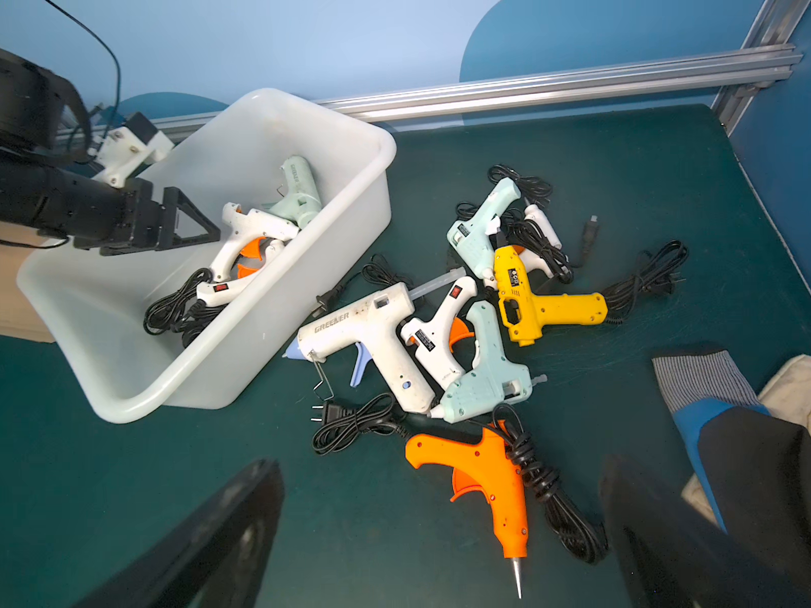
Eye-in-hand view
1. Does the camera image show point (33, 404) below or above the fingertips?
Above
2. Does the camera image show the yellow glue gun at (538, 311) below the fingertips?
No
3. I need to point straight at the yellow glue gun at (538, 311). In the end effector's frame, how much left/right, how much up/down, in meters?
Right by 0.115 m, down by 0.109 m
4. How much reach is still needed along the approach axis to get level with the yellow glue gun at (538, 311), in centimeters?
~27.7 cm
